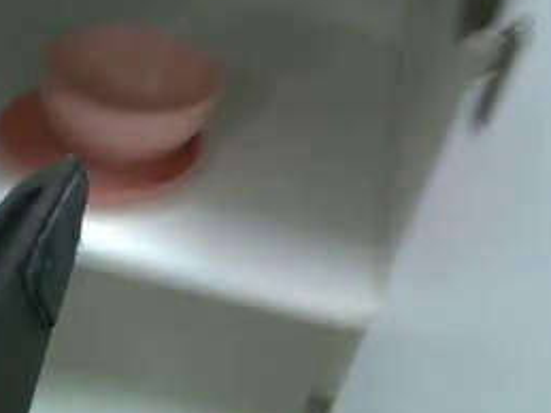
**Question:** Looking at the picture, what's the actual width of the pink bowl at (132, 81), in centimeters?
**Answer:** approx. 13.2 centimeters

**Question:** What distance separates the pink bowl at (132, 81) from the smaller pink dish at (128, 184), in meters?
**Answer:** approx. 0.112 meters

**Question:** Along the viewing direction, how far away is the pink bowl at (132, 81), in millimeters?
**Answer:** approx. 592 millimeters

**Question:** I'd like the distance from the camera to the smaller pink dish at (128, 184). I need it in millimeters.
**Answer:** approx. 525 millimeters

